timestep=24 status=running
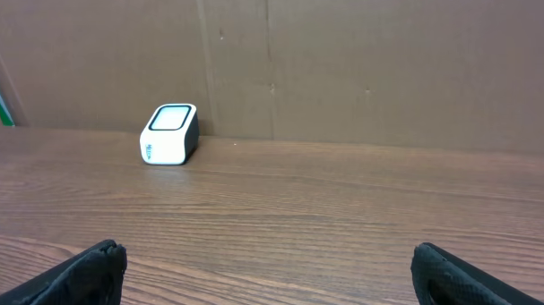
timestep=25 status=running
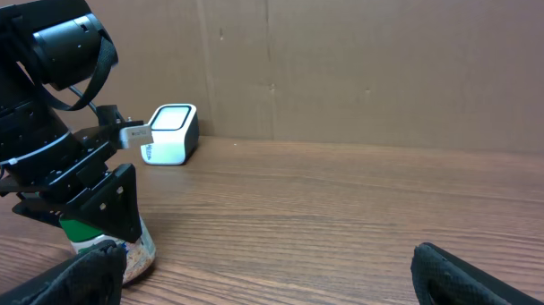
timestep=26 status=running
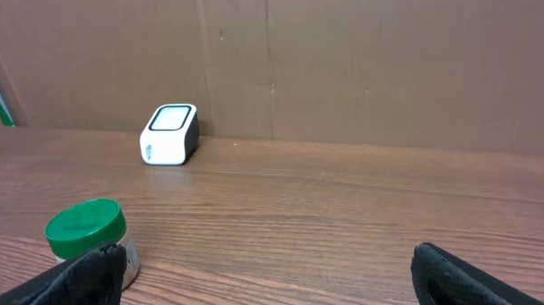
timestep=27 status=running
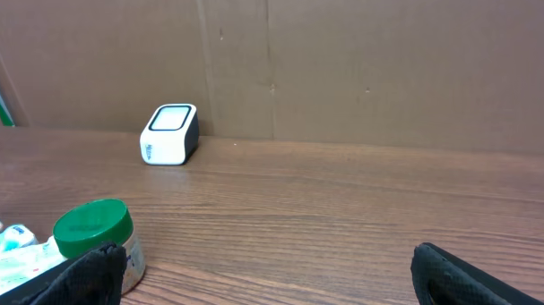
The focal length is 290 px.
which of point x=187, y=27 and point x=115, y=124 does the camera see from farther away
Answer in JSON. {"estimate": "point x=115, y=124"}
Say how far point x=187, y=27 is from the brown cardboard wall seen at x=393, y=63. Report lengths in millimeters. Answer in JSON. {"estimate_mm": 418}
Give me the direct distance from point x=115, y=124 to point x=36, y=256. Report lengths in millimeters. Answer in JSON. {"estimate_mm": 519}
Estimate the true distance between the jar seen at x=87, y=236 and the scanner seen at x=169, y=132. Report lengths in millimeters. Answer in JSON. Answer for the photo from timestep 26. {"estimate_mm": 312}
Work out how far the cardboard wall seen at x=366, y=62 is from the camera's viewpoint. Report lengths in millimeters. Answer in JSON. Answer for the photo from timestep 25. {"estimate_mm": 543}
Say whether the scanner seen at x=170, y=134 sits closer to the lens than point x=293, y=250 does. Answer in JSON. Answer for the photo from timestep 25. {"estimate": false}
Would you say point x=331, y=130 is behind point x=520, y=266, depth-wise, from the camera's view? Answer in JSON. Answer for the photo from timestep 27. {"estimate": true}
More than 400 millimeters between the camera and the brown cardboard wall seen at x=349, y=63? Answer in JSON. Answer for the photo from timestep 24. {"estimate": true}
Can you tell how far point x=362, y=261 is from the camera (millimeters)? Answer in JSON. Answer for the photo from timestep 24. {"estimate_mm": 328}
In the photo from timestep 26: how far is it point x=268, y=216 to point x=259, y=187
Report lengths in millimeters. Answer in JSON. {"estimate_mm": 77}
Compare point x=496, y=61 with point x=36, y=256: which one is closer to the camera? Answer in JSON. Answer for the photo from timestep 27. {"estimate": "point x=36, y=256"}
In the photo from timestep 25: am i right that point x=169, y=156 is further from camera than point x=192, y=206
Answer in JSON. {"estimate": true}
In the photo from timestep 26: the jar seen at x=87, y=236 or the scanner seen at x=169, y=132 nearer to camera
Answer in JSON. {"estimate": "jar"}
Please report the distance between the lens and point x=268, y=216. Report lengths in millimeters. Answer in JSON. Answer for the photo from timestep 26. {"estimate_mm": 413}
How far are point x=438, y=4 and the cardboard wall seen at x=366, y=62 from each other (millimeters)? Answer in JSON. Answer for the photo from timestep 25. {"estimate_mm": 142}
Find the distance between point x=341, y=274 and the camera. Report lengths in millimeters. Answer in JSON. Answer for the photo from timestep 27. {"estimate_mm": 314}
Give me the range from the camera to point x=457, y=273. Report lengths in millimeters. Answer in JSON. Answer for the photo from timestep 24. {"estimate_mm": 72}
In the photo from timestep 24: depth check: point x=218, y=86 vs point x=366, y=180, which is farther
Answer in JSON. {"estimate": "point x=218, y=86"}
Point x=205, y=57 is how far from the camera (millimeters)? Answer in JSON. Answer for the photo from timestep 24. {"estimate_mm": 622}
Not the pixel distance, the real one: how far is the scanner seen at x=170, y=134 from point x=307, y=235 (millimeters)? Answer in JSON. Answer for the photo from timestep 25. {"estimate_mm": 329}
